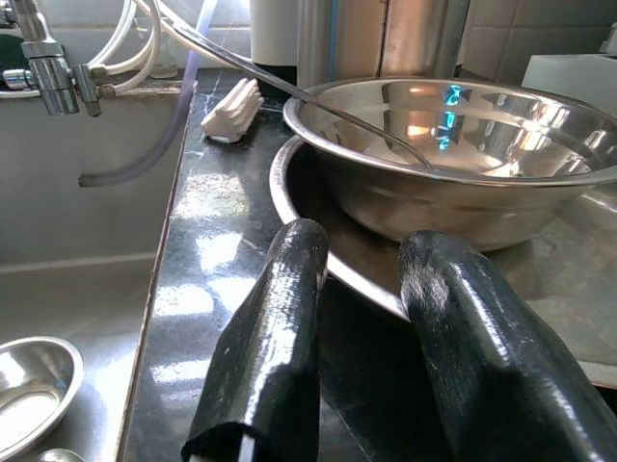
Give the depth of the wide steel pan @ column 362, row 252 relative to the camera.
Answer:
From where the picture was taken, the wide steel pan @ column 362, row 252 is about 17.5 cm away.
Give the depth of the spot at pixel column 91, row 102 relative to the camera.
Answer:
From where the picture was taken, the spot at pixel column 91, row 102 is about 31.3 cm away.
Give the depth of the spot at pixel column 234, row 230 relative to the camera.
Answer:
From where the picture was taken, the spot at pixel column 234, row 230 is about 18.1 cm away.
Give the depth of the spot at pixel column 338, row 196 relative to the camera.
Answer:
From where the picture was taken, the spot at pixel column 338, row 196 is about 17.5 cm away.
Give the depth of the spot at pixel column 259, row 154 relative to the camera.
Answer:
From where the picture was taken, the spot at pixel column 259, row 154 is about 25.9 cm away.
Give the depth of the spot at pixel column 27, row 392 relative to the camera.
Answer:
From where the picture was taken, the spot at pixel column 27, row 392 is about 36.1 cm away.
